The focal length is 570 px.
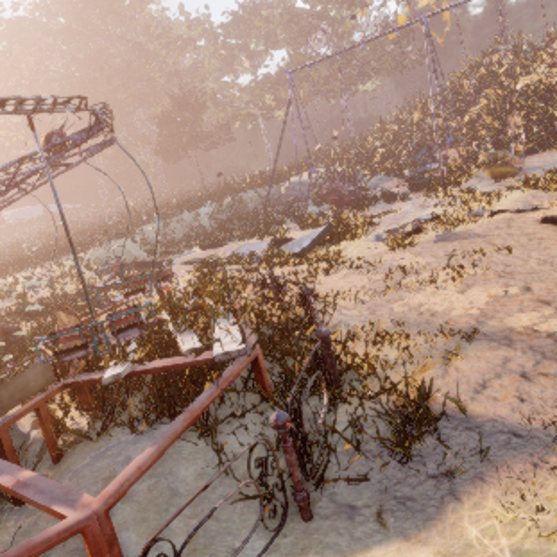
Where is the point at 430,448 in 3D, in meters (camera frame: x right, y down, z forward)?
(1.27, 1.50, 5.48)

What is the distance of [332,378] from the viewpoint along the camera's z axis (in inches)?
269

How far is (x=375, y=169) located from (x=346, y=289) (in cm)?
2188

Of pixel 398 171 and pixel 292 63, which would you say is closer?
pixel 398 171

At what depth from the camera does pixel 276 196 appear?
3275 cm

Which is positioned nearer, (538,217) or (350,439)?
(350,439)

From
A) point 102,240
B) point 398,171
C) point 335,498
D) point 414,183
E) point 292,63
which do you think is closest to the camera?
point 335,498

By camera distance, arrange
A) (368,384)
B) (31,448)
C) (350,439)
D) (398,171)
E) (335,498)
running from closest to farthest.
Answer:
(335,498)
(350,439)
(368,384)
(31,448)
(398,171)

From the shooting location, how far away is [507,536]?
14.3 feet

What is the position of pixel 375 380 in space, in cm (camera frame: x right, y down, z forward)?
(103, 116, 696)

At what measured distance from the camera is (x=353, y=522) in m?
4.94

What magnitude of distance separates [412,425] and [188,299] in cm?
531

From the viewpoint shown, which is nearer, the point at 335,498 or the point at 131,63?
the point at 335,498

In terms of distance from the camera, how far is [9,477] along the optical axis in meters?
4.91

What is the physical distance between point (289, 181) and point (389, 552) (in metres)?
29.1

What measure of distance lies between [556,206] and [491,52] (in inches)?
1028

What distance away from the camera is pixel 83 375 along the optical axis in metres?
7.36

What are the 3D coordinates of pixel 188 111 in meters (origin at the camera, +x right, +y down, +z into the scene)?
(-7.97, -14.42, 48.48)

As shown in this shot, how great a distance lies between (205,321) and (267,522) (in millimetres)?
6247

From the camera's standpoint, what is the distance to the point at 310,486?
5529 millimetres

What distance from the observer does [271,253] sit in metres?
16.1

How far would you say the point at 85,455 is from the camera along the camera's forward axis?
663 centimetres

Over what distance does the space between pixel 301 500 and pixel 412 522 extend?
860 millimetres
